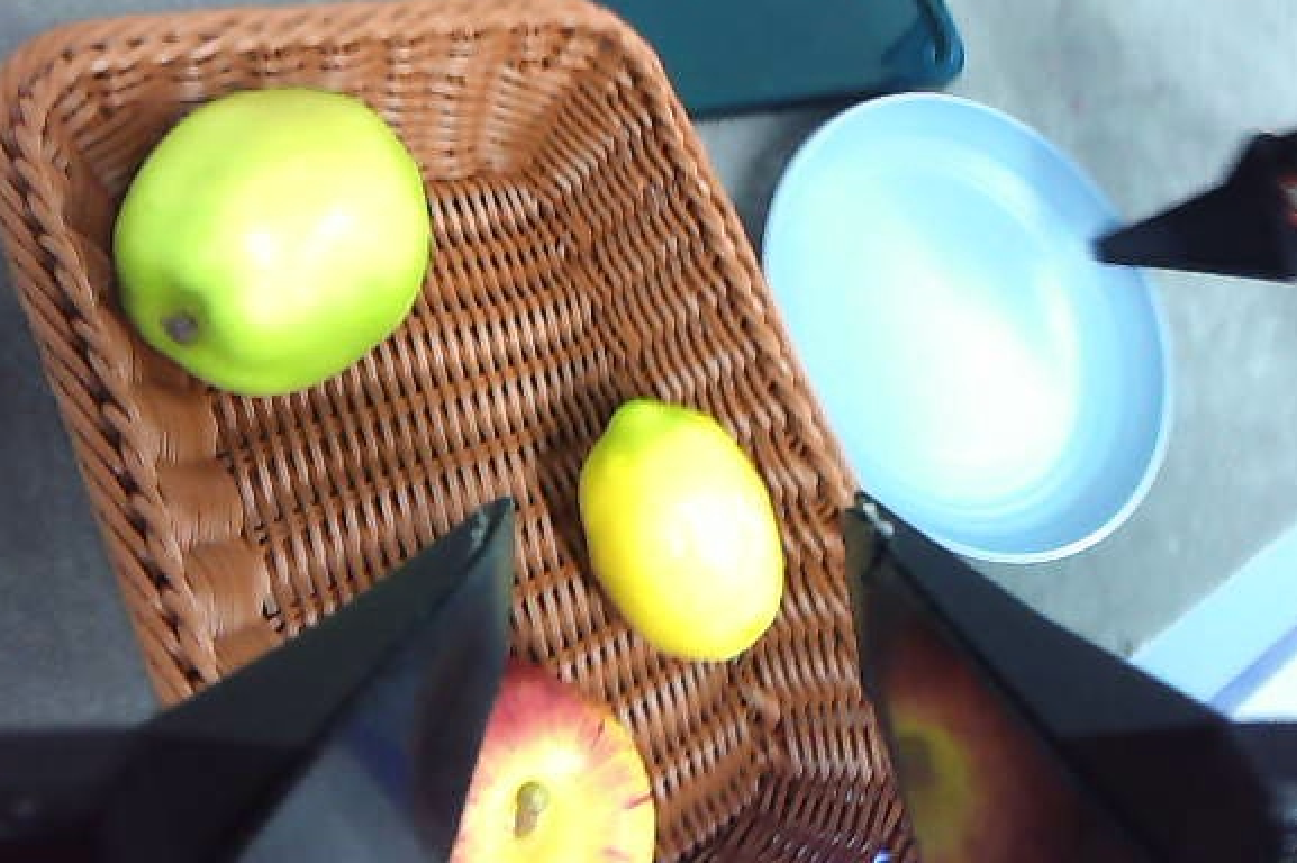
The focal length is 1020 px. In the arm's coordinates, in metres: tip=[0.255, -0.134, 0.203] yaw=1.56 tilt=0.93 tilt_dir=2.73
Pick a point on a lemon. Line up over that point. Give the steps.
Lemon: pixel (682, 529)
Spot straight below the gripper: (360, 708)
Error right in the picture: about 0.066 m
Error up in the picture: about 0.041 m
Picture right, in the arm's axes = (cos(yaw), sin(yaw)) = (cos(1.56), sin(1.56)) = (0.011, 1.000)
Picture up, in the arm's axes = (-sin(yaw), cos(yaw)) = (-1.000, 0.011)
Move = error right * picture right + error up * picture up = 0.066 * (0.011, 1.000) + 0.041 * (-1.000, 0.011) = (-0.040, 0.066) m
Target = tip + move = (0.255, -0.134) + (-0.040, 0.066) = (0.215, -0.068) m
Length of the move = sqrt((-0.040)^2 + 0.066^2) = 0.077 m
Lined up to begin with (within 0.02 m)? 0.077 >= 0.02, so no
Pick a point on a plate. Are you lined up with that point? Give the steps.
Plate: pixel (958, 324)
Spot straight below the gripper: (360, 708)
Error right in the picture: about 0.241 m
Error up in the picture: about 0.176 m
Picture right, in the arm's axes = (cos(yaw), sin(yaw)) = (cos(1.56), sin(1.56)) = (0.011, 1.000)
Picture up, in the arm's axes = (-sin(yaw), cos(yaw)) = (-1.000, 0.011)
Move = error right * picture right + error up * picture up = 0.241 * (0.011, 1.000) + 0.176 * (-1.000, 0.011) = (-0.173, 0.243) m
Target = tip + move = (0.255, -0.134) + (-0.173, 0.243) = (0.082, 0.109) m
Length of the move = sqrt((-0.173)^2 + 0.243^2) = 0.298 m
Lined up (within 0.02 m)? 0.298 >= 0.02, so no
